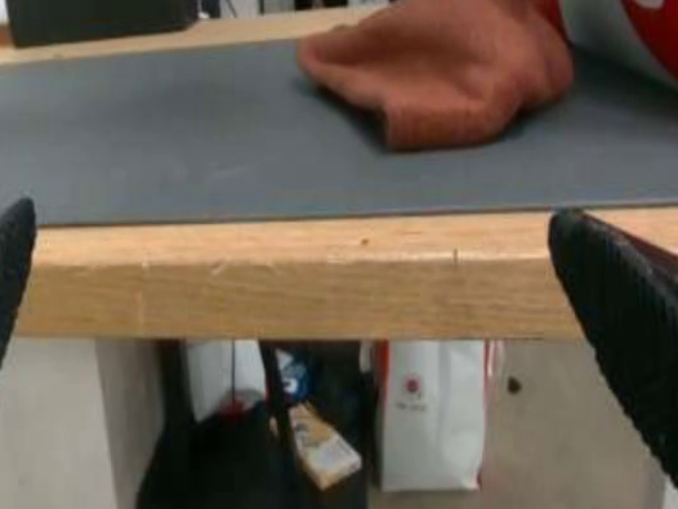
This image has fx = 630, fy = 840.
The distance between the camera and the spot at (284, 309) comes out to 7.9 in.
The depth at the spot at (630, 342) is 4.3 in.
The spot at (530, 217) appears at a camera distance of 8.3 in.
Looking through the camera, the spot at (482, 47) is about 11.3 in away.
